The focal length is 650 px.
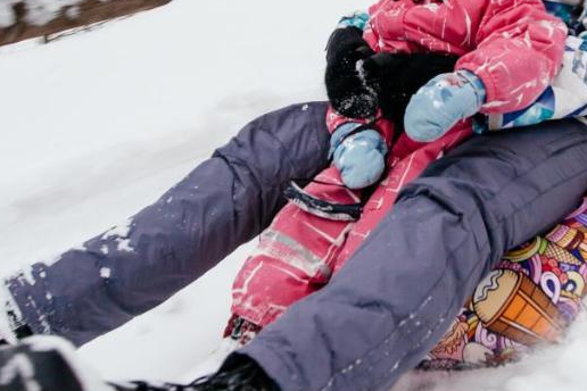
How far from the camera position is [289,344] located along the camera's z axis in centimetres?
104

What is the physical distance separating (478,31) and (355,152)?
45 cm

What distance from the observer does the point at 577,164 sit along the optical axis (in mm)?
1545

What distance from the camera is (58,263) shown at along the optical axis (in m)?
1.45

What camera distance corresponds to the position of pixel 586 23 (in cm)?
160

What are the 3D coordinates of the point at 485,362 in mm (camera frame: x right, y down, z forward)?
(440, 374, 1463)

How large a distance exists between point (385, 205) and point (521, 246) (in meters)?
0.34

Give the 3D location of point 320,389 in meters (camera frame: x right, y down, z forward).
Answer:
(0.05, 0.29, 1.03)

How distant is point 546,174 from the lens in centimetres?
147

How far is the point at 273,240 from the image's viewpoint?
64.5 inches

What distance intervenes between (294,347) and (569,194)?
0.86 m

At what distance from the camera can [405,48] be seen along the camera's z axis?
1768 mm

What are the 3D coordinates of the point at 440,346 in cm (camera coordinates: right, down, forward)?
(34, 34, 148)

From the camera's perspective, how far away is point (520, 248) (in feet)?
4.96

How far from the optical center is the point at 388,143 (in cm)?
168

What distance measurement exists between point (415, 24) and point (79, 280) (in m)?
1.03

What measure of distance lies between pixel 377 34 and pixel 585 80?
0.60m

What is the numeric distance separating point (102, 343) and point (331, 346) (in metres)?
1.03
